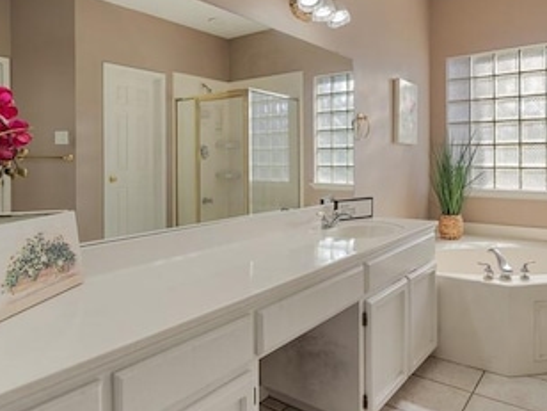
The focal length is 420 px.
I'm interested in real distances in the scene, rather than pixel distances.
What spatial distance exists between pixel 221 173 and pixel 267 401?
44.2 inches

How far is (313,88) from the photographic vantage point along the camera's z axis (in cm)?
214

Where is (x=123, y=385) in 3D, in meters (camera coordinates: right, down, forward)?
(-0.27, 0.33, 0.85)

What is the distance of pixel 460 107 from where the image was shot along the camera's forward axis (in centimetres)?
329

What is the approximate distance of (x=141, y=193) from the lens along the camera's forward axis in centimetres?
144

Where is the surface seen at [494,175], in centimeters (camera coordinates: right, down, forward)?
(175, -25, 320)

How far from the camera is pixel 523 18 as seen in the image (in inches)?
114

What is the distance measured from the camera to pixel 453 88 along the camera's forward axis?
329cm

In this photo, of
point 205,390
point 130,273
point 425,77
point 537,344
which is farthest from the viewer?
point 425,77

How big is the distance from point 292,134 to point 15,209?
1280 mm

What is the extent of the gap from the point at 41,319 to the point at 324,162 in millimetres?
1585

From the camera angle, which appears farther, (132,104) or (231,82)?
(231,82)

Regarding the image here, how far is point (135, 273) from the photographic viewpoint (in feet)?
4.40

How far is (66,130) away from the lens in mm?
1237

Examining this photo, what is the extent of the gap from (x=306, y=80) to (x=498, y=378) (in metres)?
1.81

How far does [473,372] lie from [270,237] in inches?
53.0

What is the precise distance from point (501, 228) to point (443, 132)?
2.85ft

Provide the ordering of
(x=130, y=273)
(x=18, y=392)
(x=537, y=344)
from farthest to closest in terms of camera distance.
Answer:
(x=537, y=344)
(x=130, y=273)
(x=18, y=392)

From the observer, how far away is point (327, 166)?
2.28 m

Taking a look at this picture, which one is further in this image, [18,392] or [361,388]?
[361,388]

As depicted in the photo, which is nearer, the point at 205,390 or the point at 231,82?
the point at 205,390

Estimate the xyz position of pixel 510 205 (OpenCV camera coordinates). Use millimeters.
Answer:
(1822, -14, 3132)

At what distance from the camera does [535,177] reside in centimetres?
304
